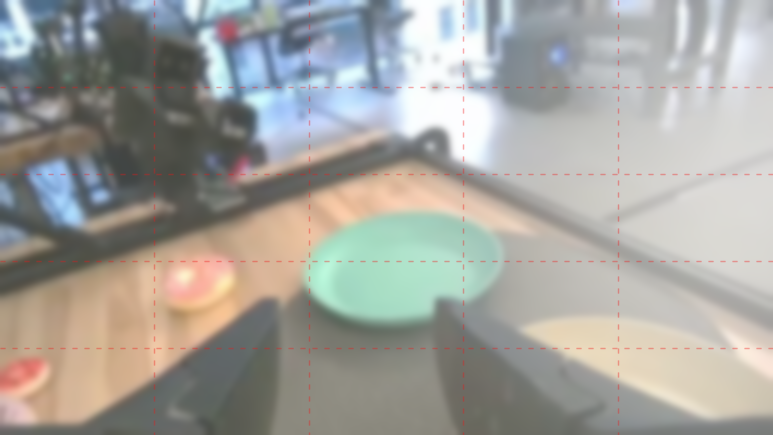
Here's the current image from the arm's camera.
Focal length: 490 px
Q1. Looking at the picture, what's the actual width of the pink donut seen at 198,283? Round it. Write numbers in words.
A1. Eight centimetres

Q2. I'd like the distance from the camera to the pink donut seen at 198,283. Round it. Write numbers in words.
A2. Fifty-four centimetres

